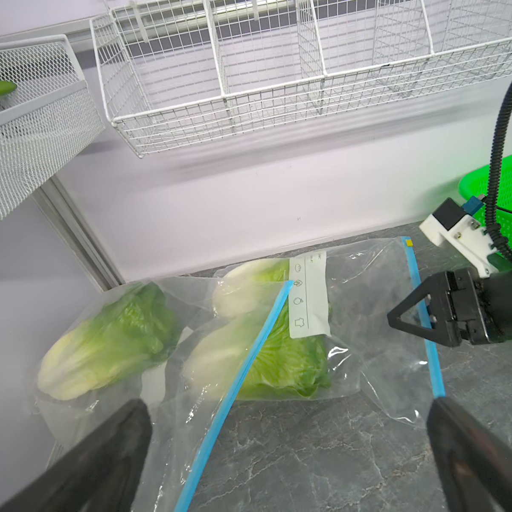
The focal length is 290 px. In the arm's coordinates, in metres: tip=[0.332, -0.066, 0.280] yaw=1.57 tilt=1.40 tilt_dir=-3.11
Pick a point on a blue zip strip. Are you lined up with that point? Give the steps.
Blue zip strip: at (269, 321)
Spot straight below the gripper: below the picture
Gap right in the picture ≈ -0.040 m
Gap up in the picture ≈ 0.175 m
Picture right, in the arm's axes = (cos(yaw), sin(yaw)) = (cos(1.57), sin(1.57)) = (0.001, 1.000)
Picture up, in the arm's axes = (-sin(yaw), cos(yaw)) = (-1.000, 0.001)
Move = gap right * picture right + gap up * picture up = -0.040 * (0.001, 1.000) + 0.175 * (-1.000, 0.001) = (-0.175, -0.040) m
New position = tip + move = (0.332, -0.066) + (-0.175, -0.040) = (0.157, -0.106) m
Length of the move = sqrt((-0.175)^2 + (-0.040)^2) = 0.180 m
Lined up (within 0.02 m)? 0.180 >= 0.02, so no
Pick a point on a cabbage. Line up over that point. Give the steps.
Cabbage: at (121, 342)
Spot straight below the gripper: below the picture
Gap right in the picture ≈ -0.243 m
Gap up in the picture ≈ 0.190 m
Picture right, in the arm's axes = (cos(yaw), sin(yaw)) = (cos(1.57), sin(1.57)) = (0.001, 1.000)
Picture up, in the arm's axes = (-sin(yaw), cos(yaw)) = (-1.000, 0.001)
Move = gap right * picture right + gap up * picture up = -0.243 * (0.001, 1.000) + 0.190 * (-1.000, 0.001) = (-0.190, -0.243) m
New position = tip + move = (0.332, -0.066) + (-0.190, -0.243) = (0.142, -0.309) m
Length of the move = sqrt((-0.190)^2 + (-0.243)^2) = 0.308 m
Lined up already (within 0.02 m)? 0.308 >= 0.02, so no
